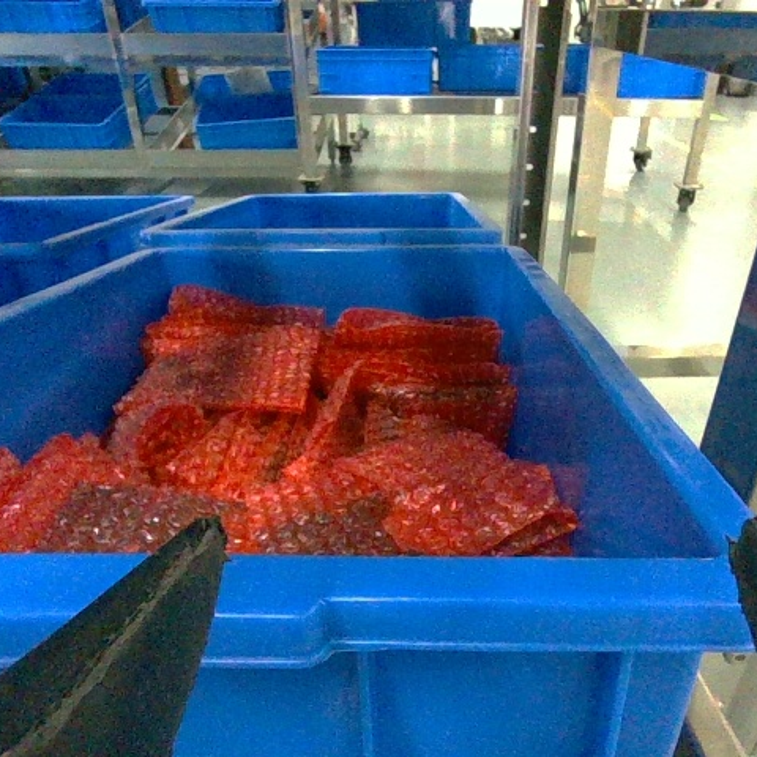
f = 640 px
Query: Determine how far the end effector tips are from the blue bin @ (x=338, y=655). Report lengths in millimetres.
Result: 78
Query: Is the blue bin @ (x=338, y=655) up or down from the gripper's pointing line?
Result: down
